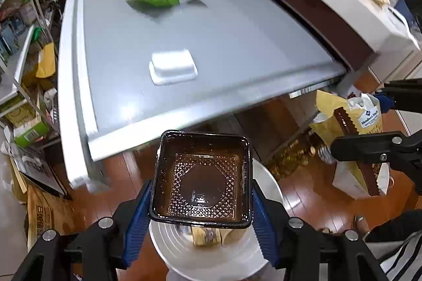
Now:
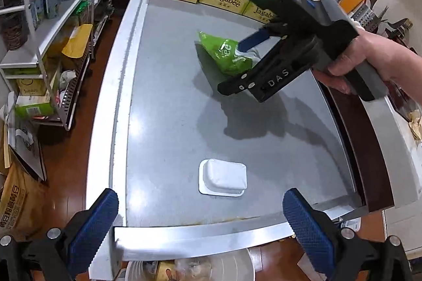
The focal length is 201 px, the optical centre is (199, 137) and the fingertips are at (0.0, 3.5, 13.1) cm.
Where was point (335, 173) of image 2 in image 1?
[302, 47]
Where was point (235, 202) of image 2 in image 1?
[193, 83]
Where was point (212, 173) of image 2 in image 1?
[157, 62]
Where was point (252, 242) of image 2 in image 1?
[219, 107]
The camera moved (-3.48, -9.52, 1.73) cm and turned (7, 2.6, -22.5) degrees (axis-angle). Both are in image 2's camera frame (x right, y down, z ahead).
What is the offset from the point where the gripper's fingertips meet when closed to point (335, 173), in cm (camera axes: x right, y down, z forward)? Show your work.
In image 1: (302, 47)
Lens distortion: too large to triangulate
Estimated depth ≈ 26.0 cm
Right of the camera ≈ 21.4 cm
Down from the camera ≈ 5.7 cm
Offset = (right, down, depth) - fingertips = (21.4, 5.7, 26.0) - (0.0, 3.5, 13.1) = (21.4, 2.2, 12.9) cm
Between the fingers? no
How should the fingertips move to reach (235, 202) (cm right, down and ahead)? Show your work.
In image 1: (193, 83)
Lens distortion: small
With the camera's turn undone = (193, 83) rotated by (-7, -2.6, 22.5) degrees = (200, 108)
Parallax in y = 108 - 202 = -94 px
Pixels from centre = 108 - 137 = -29 px
Depth = (focal length * move down - pixels from centre * move ahead) / parallax = (201 * (-9.52) - (-29) * 1.73) / (-94) = (-1913.52 - (-50.17)) / (-94) = -1863.35 / (-94) = 19.8 cm
Right of the camera ≈ 3.8 cm
Down from the camera ≈ 6.7 cm
Offset = (right, down, depth) - fingertips = (3.8, 6.7, 19.8) - (0.0, 3.5, 13.1) = (3.8, 3.2, 6.7) cm
Between the fingers? no
